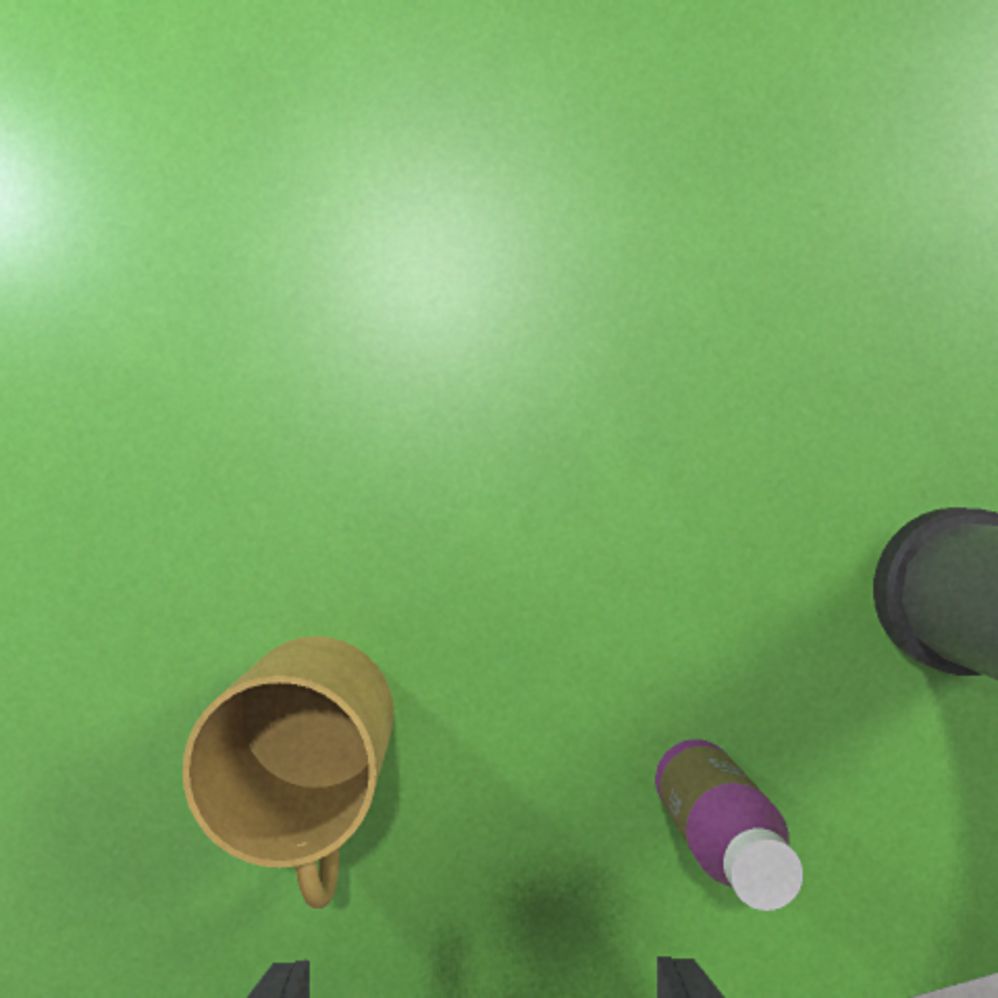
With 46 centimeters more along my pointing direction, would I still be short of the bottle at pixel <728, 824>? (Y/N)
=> N
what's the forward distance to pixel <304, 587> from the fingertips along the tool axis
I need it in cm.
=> 37.8 centimeters
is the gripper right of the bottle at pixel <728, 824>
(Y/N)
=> N
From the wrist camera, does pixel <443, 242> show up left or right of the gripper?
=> left
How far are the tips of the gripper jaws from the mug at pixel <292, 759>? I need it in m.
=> 0.395 meters
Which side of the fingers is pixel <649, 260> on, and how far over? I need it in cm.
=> right 9.3 centimeters
